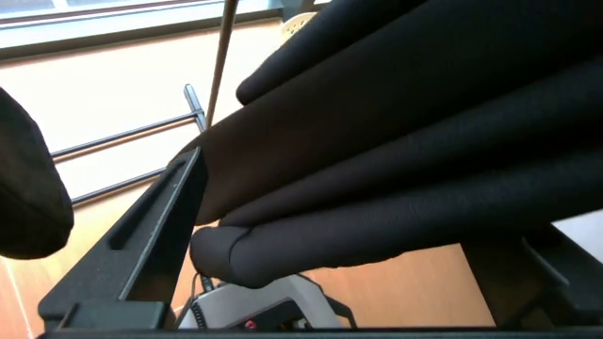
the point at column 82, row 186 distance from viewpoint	1008 mm
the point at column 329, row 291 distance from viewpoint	1177 mm
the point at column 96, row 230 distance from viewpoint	983 mm
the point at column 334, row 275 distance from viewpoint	1200 mm
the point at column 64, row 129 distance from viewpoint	1030 mm
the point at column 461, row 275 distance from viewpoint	1395 mm
